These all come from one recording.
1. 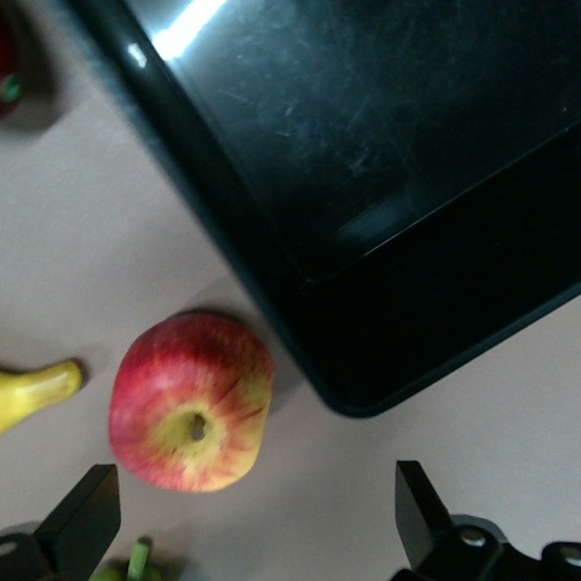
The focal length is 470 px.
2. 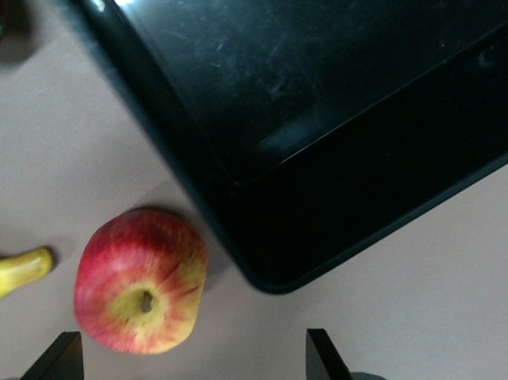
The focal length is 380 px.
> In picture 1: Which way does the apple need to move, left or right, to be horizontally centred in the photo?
Right
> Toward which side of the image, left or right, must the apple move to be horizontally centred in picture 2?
Right
